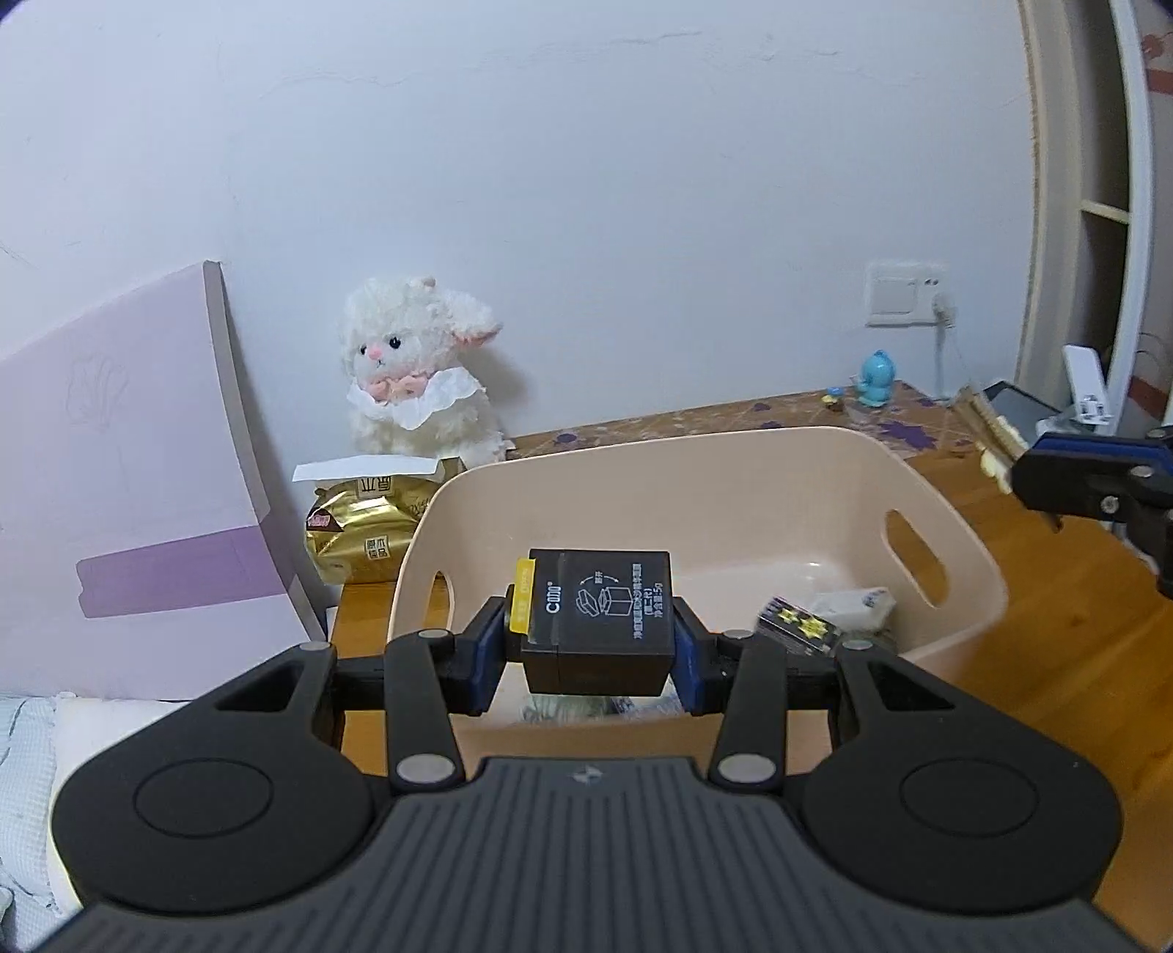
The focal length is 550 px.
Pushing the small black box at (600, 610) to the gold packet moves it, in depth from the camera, farther
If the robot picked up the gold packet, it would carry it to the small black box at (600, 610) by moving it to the right in the frame.
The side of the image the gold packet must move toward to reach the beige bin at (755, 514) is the right.
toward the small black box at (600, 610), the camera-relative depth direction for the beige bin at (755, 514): closer
